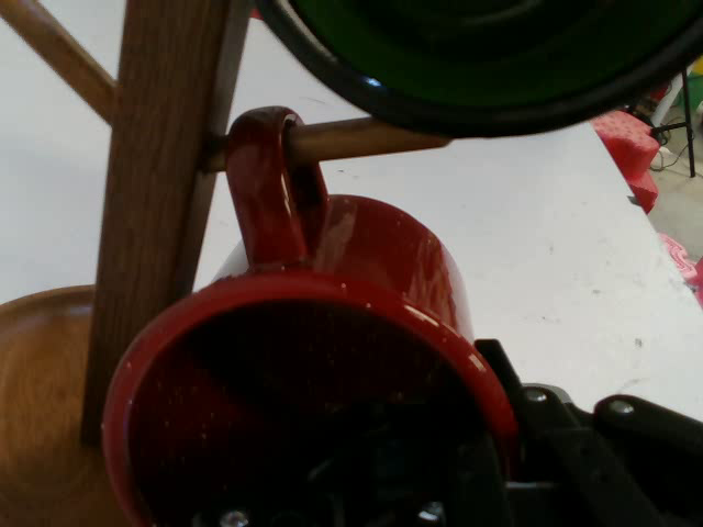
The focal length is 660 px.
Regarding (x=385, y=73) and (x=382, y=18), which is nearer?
(x=385, y=73)

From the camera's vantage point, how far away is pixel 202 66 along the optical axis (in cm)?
14.9

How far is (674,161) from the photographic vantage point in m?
2.639

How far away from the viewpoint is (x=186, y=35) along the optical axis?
145mm

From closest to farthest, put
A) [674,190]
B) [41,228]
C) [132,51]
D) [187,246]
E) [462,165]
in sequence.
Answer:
[132,51]
[187,246]
[41,228]
[462,165]
[674,190]

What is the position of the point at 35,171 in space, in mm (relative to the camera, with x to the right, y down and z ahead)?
(-179, -52, 379)

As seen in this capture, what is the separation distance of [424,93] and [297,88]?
506mm

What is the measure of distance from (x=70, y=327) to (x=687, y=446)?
228mm

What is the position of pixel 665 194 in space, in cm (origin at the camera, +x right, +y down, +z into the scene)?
(112.6, -24.5, 241.5)

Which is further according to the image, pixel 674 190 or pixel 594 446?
pixel 674 190

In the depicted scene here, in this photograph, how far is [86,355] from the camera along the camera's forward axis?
0.862 feet

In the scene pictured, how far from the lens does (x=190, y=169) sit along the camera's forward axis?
6.44 inches

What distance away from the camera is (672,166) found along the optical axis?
8.781 feet

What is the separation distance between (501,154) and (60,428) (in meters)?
0.469

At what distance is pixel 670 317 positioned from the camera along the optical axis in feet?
1.494

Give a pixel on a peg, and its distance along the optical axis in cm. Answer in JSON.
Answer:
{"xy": [361, 139], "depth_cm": 15.5}

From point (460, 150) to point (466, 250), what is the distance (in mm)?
166

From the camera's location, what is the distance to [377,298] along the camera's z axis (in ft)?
0.416
